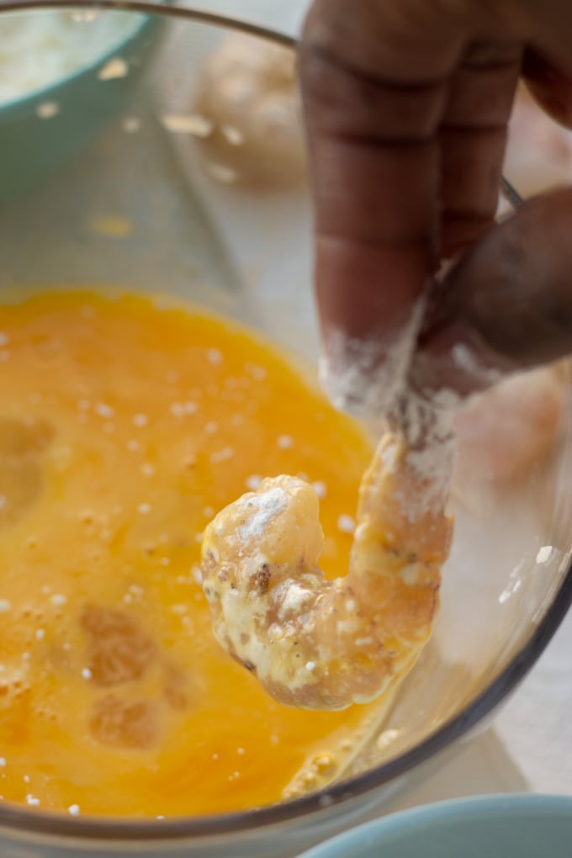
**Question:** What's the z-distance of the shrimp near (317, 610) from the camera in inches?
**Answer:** 11.3 inches

